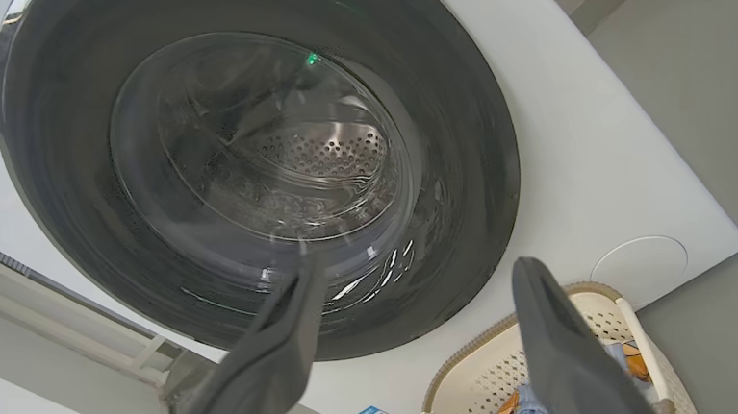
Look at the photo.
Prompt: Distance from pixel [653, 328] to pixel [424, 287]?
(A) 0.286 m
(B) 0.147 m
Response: (A)

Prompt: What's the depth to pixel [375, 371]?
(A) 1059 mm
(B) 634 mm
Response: (B)

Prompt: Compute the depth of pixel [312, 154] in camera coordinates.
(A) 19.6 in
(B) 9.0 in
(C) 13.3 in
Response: (A)

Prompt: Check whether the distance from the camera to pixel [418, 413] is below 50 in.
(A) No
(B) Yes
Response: (B)

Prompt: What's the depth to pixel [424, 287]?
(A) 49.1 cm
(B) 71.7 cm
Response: (A)

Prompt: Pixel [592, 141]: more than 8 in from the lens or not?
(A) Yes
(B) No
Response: (A)

